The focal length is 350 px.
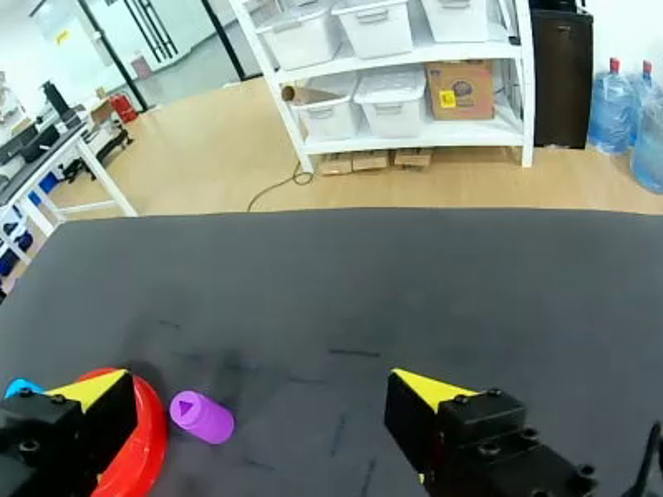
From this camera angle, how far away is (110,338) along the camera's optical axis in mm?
375

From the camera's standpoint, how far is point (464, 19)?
40.81 inches

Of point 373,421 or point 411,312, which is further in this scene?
point 411,312

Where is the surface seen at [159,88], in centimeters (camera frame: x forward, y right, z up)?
(363.2, -203.8, 201.5)

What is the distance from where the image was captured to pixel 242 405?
0.284 m

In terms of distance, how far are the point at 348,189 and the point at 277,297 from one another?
4.268 ft

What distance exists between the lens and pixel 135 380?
306mm

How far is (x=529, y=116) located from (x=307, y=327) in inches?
54.73

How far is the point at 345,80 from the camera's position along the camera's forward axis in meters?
1.526

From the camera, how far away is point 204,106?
123.55 inches

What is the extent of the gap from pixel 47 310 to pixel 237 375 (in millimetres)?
425

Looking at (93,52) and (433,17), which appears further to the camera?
(93,52)

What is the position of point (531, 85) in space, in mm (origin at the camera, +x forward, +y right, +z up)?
(1119, 819, 634)

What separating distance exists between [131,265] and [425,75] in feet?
4.672

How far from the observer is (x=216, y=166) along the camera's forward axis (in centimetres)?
217.0

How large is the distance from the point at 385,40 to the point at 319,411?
1.281 m

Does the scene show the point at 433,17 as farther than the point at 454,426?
Yes

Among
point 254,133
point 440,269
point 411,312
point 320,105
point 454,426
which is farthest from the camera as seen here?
point 254,133

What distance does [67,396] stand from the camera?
66 mm

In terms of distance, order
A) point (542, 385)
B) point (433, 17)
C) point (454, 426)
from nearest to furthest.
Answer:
1. point (454, 426)
2. point (542, 385)
3. point (433, 17)

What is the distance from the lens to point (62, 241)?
0.595m

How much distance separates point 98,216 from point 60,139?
893 mm

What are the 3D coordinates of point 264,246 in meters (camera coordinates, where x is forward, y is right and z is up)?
(0.417, -0.080, 0.003)
